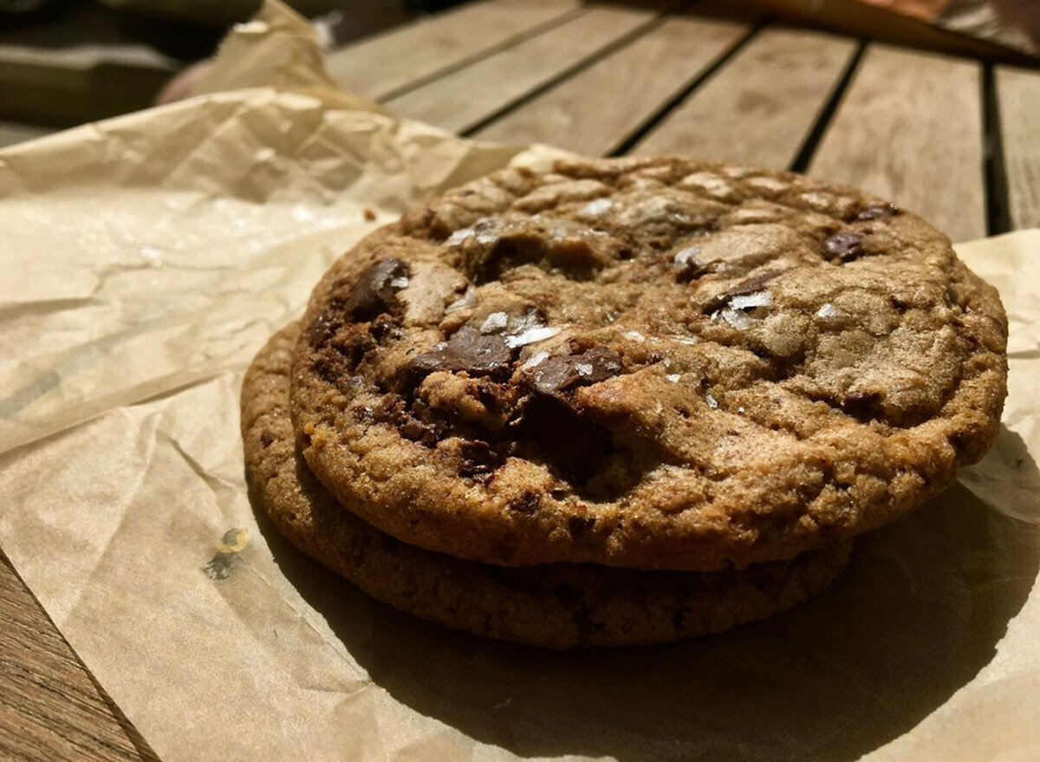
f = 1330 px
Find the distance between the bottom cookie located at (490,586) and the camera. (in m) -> It's about 0.190 metres away.
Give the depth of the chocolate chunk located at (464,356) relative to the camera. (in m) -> Roughly 0.199 metres.
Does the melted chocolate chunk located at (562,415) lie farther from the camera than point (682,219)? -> No
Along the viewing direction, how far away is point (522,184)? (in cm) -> Maybe 24.3 centimetres.
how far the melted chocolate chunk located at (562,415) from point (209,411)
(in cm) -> About 7.9 centimetres apart.
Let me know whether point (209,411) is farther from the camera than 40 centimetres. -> No
